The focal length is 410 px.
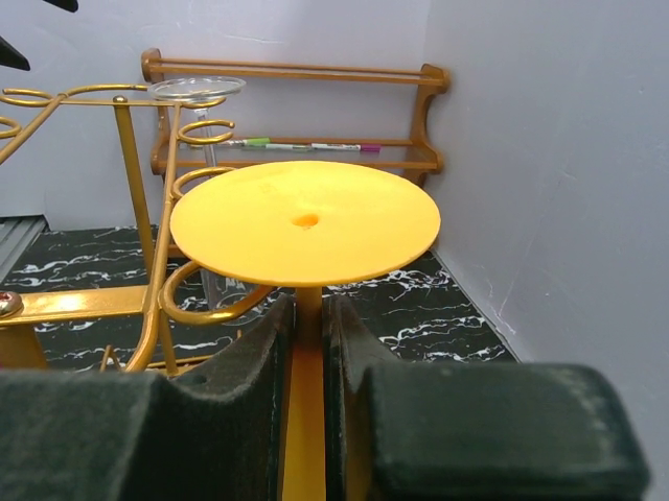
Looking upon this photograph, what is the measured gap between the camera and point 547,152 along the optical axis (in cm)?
50.8

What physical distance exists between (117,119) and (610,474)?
351 millimetres

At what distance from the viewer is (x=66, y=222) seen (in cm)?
80.6

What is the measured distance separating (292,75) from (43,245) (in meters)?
0.525

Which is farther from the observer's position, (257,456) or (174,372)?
(174,372)

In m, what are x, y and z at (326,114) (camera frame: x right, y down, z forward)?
(-0.017, -0.271, 0.793)

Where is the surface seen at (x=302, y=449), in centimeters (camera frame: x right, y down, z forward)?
(-1.0, 5.9, 12.4)

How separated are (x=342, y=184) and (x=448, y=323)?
0.508m

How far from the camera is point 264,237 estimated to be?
0.107 meters

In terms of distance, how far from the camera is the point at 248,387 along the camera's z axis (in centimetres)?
6.1

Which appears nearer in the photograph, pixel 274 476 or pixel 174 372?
pixel 274 476

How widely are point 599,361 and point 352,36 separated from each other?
0.636 metres

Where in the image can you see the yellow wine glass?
(304, 224)

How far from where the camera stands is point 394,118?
826 mm

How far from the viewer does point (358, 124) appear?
2.681ft

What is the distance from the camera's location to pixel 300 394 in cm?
12.2

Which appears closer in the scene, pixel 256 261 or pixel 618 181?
pixel 256 261

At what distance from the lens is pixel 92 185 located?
2.552 feet
